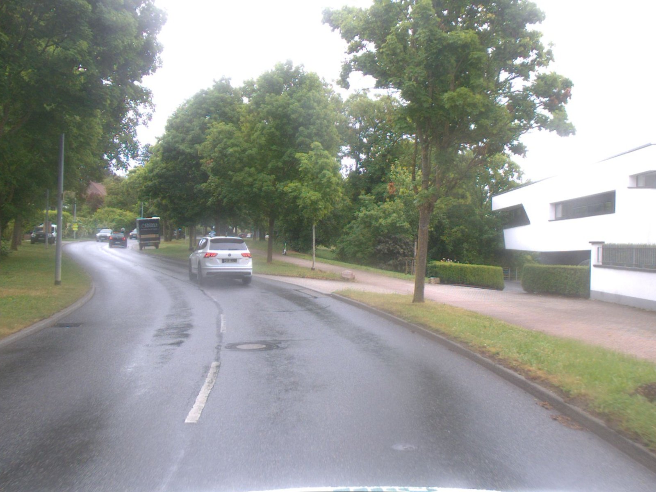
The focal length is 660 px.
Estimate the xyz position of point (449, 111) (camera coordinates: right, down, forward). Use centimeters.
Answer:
(273, -288, 1478)

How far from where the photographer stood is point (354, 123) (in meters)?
66.2

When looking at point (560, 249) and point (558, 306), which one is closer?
point (558, 306)

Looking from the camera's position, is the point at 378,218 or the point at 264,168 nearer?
the point at 264,168

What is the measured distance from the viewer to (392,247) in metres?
52.2

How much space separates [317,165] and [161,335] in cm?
2107

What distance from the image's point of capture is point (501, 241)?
204 ft

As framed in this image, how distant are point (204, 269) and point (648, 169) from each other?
1968 cm

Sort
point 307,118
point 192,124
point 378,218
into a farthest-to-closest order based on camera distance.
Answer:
point 378,218 > point 192,124 > point 307,118

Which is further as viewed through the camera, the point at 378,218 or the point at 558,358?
the point at 378,218

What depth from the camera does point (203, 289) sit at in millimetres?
22107

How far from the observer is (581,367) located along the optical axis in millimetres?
7079

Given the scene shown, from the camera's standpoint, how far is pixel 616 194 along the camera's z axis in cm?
3166

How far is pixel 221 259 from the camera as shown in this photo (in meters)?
22.2

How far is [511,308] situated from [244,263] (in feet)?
29.8

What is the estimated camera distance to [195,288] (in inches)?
856

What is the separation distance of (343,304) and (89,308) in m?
6.00

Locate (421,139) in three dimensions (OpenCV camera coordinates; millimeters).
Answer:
(2279, -2476, 16060)

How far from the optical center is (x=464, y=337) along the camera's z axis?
9.78 metres

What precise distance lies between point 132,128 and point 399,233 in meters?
23.9

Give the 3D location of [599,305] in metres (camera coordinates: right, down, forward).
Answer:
(7.78, 1.63, 18.72)

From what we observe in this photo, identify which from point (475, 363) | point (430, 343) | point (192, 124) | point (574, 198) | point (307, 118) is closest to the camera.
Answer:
point (475, 363)

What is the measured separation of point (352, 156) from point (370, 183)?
329 centimetres
